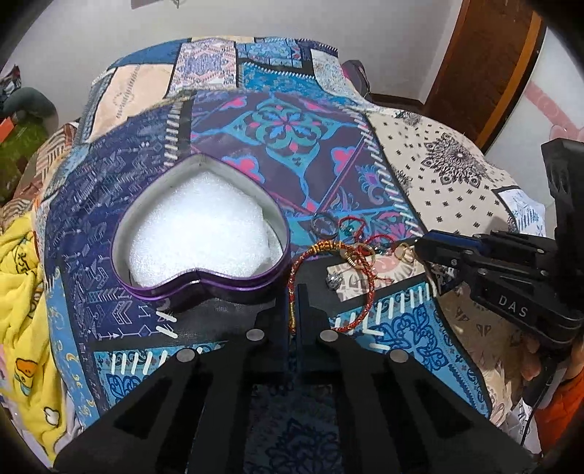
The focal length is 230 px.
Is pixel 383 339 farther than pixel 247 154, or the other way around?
pixel 247 154

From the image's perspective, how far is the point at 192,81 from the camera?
0.392 metres

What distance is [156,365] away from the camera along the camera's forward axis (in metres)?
0.090

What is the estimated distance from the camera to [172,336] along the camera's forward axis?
0.102m

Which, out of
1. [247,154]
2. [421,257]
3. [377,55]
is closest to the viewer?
[421,257]

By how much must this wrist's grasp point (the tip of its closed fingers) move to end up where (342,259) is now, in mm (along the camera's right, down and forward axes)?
(35, -18, 24)

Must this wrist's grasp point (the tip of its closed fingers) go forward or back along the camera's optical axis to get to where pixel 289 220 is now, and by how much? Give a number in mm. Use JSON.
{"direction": "forward", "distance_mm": 35}

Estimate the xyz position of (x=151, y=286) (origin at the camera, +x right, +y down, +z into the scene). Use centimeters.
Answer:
(-7.4, 2.7, 9.9)

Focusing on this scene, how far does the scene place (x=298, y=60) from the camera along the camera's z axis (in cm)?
51.3

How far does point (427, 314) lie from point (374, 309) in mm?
47

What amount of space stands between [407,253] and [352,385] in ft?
0.456

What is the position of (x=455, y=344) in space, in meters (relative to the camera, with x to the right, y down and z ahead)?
(0.120, 0.081, 0.119)

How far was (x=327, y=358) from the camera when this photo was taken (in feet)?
0.234

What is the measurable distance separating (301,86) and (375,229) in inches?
19.25

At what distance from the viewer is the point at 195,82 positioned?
390 mm

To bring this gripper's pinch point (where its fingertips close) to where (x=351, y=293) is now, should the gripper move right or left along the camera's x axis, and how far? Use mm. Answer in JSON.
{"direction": "right", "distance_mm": 38}

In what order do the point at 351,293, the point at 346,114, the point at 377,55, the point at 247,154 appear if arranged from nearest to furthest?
the point at 351,293, the point at 247,154, the point at 346,114, the point at 377,55

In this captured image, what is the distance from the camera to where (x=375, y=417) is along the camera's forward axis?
0.041 meters

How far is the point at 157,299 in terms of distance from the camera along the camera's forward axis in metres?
0.095

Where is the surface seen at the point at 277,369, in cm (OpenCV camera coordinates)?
(-0.5, 4.6, 6.7)

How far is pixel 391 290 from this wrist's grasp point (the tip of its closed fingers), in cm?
7.0

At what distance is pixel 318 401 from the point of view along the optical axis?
9.2cm

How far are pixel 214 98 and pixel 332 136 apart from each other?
0.457 ft

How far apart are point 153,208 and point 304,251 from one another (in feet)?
0.342

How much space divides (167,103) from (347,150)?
0.737 feet

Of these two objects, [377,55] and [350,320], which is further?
[377,55]

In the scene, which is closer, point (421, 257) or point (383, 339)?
point (383, 339)
